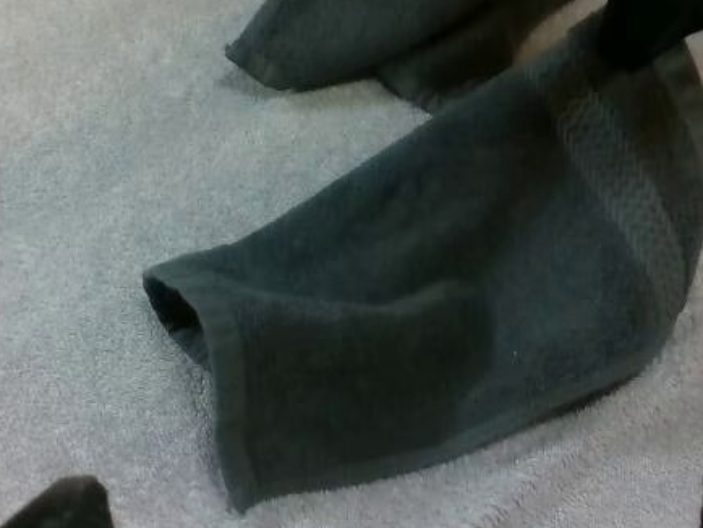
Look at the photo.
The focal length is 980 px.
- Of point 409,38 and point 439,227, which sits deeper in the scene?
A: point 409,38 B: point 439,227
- A
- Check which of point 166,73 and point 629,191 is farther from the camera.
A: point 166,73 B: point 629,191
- A
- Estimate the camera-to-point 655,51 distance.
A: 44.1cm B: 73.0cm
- A
